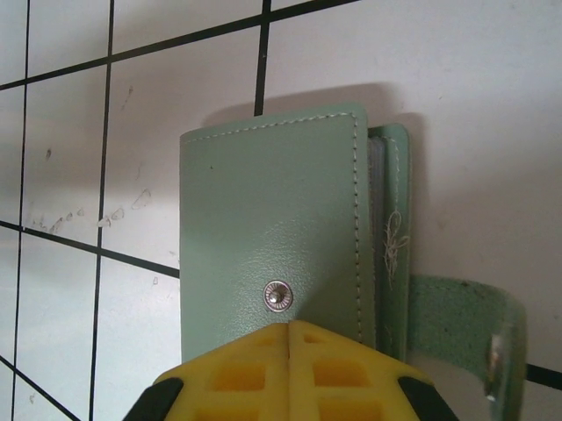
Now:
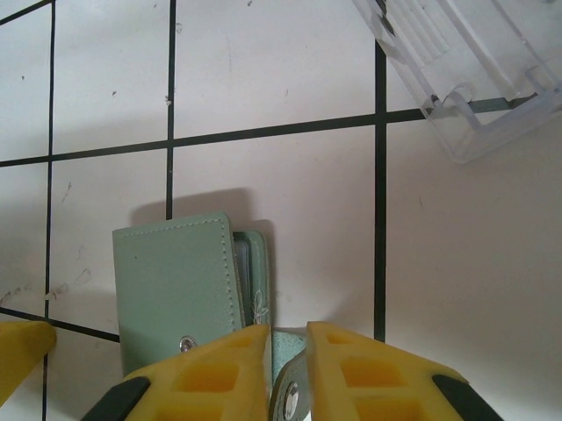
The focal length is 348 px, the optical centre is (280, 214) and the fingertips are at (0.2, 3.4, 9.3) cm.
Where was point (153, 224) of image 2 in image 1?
[241, 122]
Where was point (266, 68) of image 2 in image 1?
out of view
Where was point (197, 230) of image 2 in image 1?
[311, 128]
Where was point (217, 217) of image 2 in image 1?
[347, 109]
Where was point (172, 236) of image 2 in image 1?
[271, 137]
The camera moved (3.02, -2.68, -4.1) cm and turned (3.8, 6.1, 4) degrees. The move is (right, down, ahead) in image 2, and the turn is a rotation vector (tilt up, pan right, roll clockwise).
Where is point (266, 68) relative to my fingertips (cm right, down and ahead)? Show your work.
Same point in image 1: out of view, so can't triangulate
Estimated depth ~ 14.4 cm
Right of the camera = (x - centre x) * depth / focal length = (266 - 280) * 14.4 / 348 = -0.6 cm
Down from the camera = (y - centre y) * depth / focal length = (68 - 214) * 14.4 / 348 = -6.0 cm
Offset = (right, down, depth) - fingertips = (-0.6, -6.0, 14.4) - (0.2, 3.4, 9.3) = (-0.8, -9.4, 5.1) cm
If I closed now, would that point be between the fingertips? no
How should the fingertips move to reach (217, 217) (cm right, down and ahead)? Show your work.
Same point in image 1: (347, 109)
Lens distortion: small
Corrected for the turn = (347, 109) rotated by (-3.8, -6.1, -4) degrees = (302, 132)
Parallax in x = 302 - 217 = 85 px
Pixels from centre = 302 - 280 = 22 px
Depth = (focal length * move right - pixels from centre * move ahead) / parallax = (348 * 3.02 - 22 * (-4.1)) / 85 = (1050.96 - (-90.2)) / 85 = 1141.16 / 85 = 13.4 cm
Right of the camera = (x - centre x) * depth / focal length = (217 - 280) * 13.4 / 348 = -2.4 cm
Down from the camera = (y - centre y) * depth / focal length = (217 - 214) * 13.4 / 348 = 0.1 cm
Offset = (right, down, depth) - fingertips = (-2.4, 0.1, 13.4) - (0.2, 3.4, 9.3) = (-2.6, -3.3, 4.1) cm
If I closed now, would that point be between the fingertips? no
